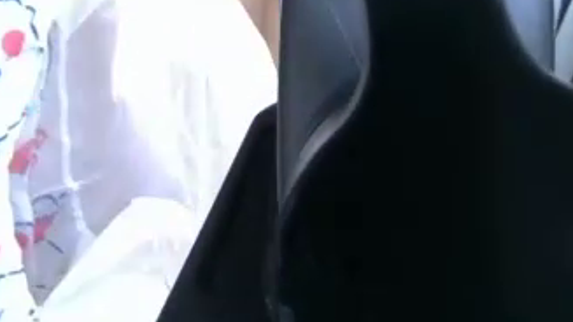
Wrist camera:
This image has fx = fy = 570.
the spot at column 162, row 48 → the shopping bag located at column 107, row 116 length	9.5 cm
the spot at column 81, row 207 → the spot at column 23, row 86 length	20.9 cm
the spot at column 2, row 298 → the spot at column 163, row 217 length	15.9 cm
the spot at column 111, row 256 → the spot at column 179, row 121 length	12.3 cm
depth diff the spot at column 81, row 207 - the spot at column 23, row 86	19.0 cm
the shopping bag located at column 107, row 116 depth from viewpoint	48.0 cm
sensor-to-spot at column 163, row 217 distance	50.5 cm
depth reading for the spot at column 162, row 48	41.8 cm
